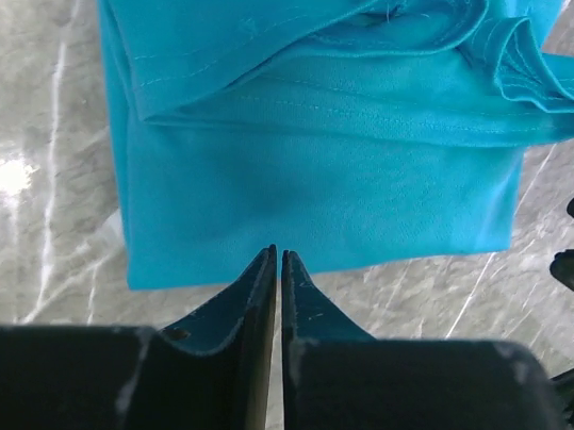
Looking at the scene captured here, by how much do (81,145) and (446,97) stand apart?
0.15 metres

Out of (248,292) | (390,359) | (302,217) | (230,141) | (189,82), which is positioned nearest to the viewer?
(390,359)

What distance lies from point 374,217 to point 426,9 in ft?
0.30

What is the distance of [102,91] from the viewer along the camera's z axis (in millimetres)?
159

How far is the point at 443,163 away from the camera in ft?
0.65

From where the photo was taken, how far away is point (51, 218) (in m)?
0.17

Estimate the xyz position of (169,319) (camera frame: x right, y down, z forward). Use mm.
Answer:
(-60, 54, 216)

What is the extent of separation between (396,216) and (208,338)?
0.481ft

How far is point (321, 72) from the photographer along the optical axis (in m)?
0.16

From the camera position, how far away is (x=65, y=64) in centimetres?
15.1

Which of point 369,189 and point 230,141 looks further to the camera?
point 369,189

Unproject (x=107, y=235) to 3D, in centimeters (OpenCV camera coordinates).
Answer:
(-7.9, 0.9, 18.4)

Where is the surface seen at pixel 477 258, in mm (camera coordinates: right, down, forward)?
(138, 31, 297)

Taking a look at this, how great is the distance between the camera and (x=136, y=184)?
0.16 metres

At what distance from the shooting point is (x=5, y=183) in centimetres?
16.0

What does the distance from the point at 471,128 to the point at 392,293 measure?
12.8 cm

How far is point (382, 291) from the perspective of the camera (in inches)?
10.70

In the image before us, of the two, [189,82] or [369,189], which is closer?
[189,82]

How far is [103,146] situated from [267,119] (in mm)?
67

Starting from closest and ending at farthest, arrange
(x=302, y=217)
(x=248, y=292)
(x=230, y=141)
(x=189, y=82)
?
(x=248, y=292) → (x=189, y=82) → (x=230, y=141) → (x=302, y=217)

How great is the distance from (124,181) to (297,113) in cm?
7.4

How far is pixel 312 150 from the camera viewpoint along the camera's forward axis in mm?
176

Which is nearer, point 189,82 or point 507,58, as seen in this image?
point 189,82
